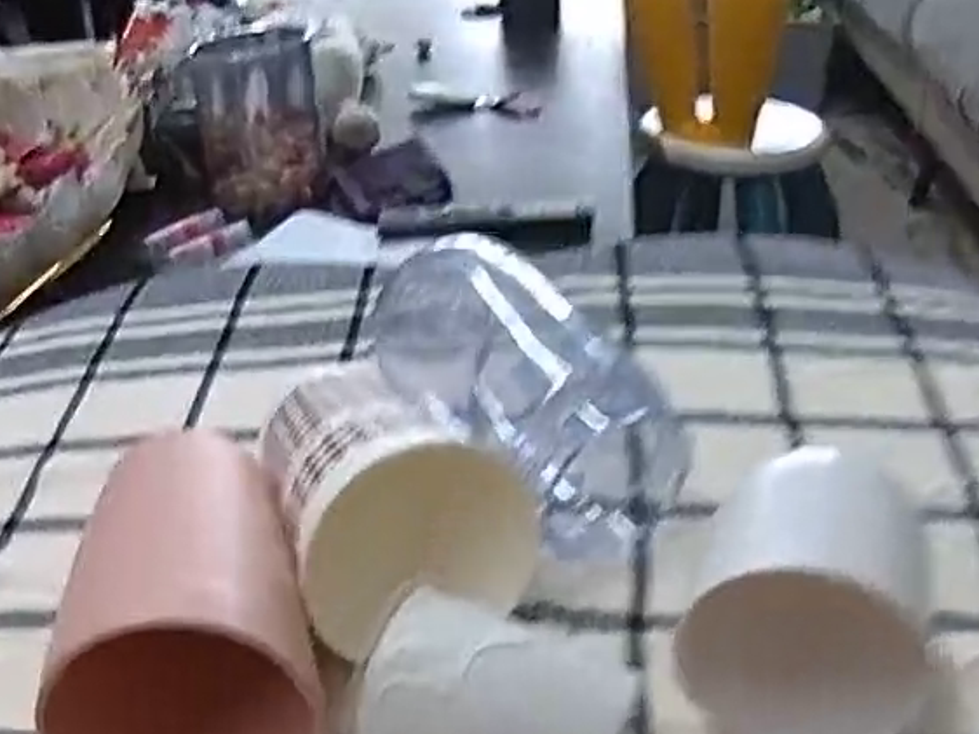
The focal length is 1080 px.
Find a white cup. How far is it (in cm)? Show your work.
Pixel: (802, 647)
Edge pixels: (694, 601), (929, 601)
Size in pixels = 929 - 694 = 235 px
Physical size: about 5.9 cm
Depth = focal length * physical size / size in pixels = 1080 * 5.9 / 235 = 27.1 cm
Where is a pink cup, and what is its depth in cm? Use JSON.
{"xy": [182, 694], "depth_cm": 28.1}
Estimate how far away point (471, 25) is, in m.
1.32
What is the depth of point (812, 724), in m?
0.28
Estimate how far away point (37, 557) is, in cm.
35.9
